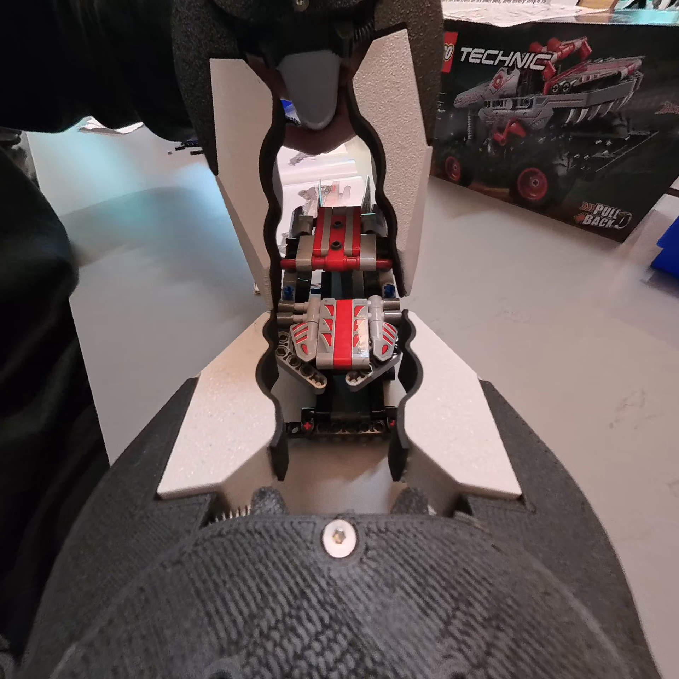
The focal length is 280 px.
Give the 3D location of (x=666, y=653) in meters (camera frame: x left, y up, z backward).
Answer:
(-0.131, -0.125, -0.114)

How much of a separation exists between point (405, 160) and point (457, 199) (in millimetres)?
267

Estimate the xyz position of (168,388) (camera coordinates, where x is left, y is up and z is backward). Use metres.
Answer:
(0.120, -0.034, -0.201)

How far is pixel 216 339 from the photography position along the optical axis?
0.745 ft

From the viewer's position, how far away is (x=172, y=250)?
12.07 inches

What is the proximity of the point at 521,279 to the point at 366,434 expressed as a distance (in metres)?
0.20

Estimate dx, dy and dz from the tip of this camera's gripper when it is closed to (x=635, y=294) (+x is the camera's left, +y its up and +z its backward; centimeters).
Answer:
(-24.3, 2.3, -8.1)

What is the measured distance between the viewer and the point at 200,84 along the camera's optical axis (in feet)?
0.37

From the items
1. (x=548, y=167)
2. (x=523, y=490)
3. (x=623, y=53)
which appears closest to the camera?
(x=523, y=490)

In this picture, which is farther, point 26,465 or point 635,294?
point 635,294

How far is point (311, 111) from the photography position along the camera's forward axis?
0.15 meters

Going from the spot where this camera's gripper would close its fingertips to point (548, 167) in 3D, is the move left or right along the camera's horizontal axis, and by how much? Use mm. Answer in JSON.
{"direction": "right", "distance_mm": 210}

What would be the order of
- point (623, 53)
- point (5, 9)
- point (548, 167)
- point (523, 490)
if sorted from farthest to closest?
point (548, 167), point (623, 53), point (5, 9), point (523, 490)

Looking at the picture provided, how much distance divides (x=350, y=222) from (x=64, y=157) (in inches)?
25.28

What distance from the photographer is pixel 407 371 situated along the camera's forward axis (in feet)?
0.34

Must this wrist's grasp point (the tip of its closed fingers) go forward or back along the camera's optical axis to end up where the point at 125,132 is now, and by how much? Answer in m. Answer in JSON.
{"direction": "forward", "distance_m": 0.415}

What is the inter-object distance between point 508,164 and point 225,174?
12.66 inches

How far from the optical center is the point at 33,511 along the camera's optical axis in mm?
211

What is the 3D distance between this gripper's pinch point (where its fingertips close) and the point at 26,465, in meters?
0.26

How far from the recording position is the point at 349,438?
173 mm

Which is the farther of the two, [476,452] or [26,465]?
[26,465]

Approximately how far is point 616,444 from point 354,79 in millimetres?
229

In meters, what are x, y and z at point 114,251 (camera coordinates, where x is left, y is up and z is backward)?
(0.245, 0.096, -0.310)

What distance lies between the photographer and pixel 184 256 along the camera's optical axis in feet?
0.98

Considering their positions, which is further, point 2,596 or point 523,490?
point 2,596

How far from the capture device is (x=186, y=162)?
17.90 inches

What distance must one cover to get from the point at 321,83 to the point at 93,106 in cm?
24.3
